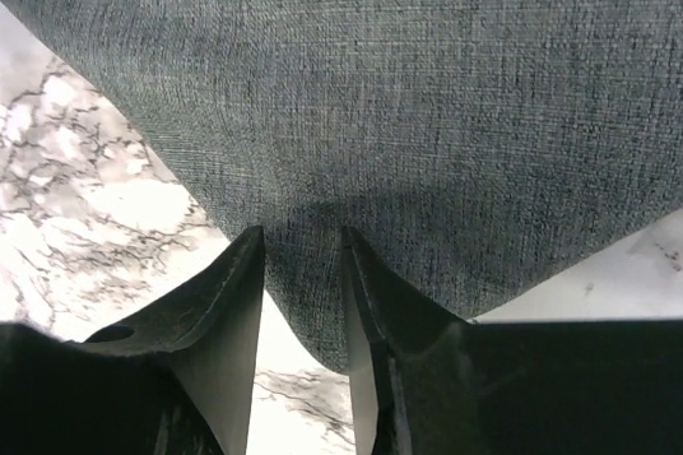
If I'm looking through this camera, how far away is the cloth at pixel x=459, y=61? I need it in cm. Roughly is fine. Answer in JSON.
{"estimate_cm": 12}
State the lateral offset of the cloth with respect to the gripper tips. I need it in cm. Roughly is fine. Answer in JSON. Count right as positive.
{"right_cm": 4}
